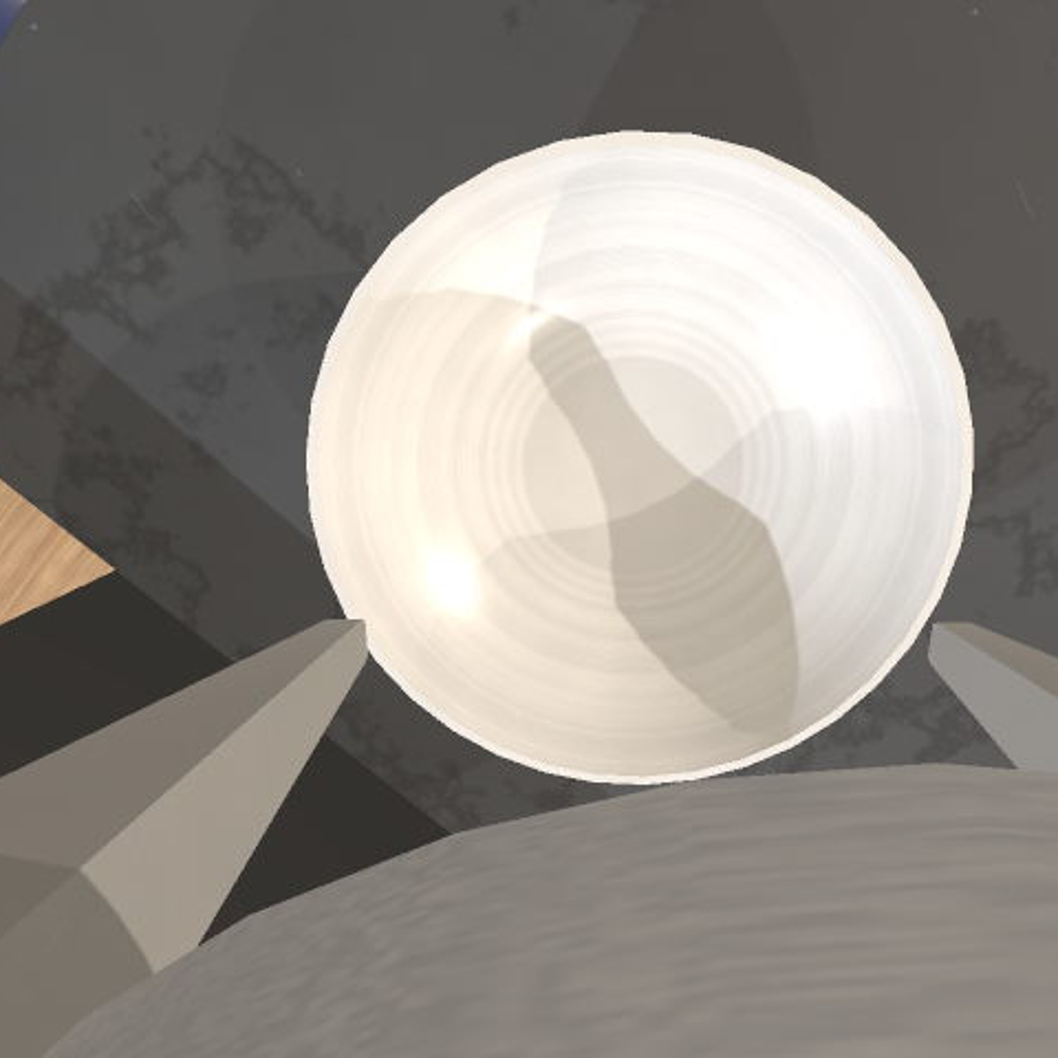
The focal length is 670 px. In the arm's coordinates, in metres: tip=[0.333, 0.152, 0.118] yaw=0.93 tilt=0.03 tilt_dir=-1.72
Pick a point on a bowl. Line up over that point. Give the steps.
Bowl: pixel (640, 457)
Spot straight below the gripper: (633, 493)
Offset right in the image ≈ 0.003 m
Offset up in the image ≈ 0.013 m
Image right, in the arm's axes = (cos(yaw), sin(yaw)) = (cos(0.93), sin(0.93)) = (0.598, 0.802)
Image up, in the arm's axes = (-sin(yaw), cos(yaw)) = (-0.802, 0.598)
Move = offset right × image right + offset up × image up = 0.003 × (0.598, 0.802) + 0.013 × (-0.802, 0.598) = (-0.009, 0.010) m
Goal = tip + move = (0.333, 0.152) + (-0.009, 0.010) = (0.324, 0.162) m
Length of the move = √((-0.009)² + 0.010²) = 0.013 m
Lined up already (within 0.02 m)? 0.013 < 0.02, so yes
